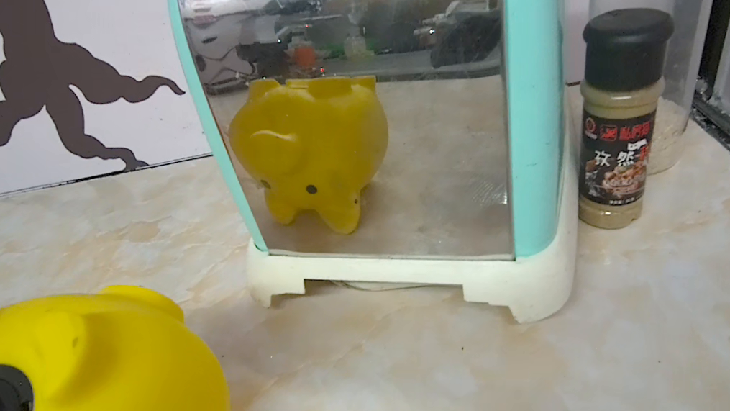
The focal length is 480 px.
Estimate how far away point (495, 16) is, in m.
0.17
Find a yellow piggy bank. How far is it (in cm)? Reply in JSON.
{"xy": [306, 134], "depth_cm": 21.5}
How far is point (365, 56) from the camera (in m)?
0.19
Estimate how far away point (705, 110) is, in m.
0.40
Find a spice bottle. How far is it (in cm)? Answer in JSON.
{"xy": [627, 35], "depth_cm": 23.6}
